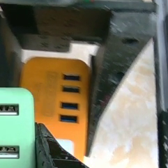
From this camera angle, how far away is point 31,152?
4.54 inches

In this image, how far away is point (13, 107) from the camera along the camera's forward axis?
124 millimetres

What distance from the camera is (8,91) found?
125 mm

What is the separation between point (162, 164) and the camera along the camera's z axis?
0.360 metres

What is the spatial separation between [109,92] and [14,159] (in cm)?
10.0

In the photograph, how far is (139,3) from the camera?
0.519 ft

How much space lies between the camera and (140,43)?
0.164 metres

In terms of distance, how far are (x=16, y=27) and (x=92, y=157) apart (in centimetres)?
19.9

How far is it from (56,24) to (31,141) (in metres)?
0.085

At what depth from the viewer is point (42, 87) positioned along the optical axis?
0.708ft

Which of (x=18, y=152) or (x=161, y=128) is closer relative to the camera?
(x=18, y=152)

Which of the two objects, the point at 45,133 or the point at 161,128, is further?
the point at 161,128

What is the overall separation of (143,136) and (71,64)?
18.6 centimetres

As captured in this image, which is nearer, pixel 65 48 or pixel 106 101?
pixel 106 101

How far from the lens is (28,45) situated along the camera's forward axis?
0.231 meters

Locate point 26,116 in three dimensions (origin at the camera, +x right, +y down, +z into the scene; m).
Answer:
(-0.024, 0.013, 0.122)

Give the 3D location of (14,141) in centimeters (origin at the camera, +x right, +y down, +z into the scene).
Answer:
(-2.7, 2.3, 11.6)
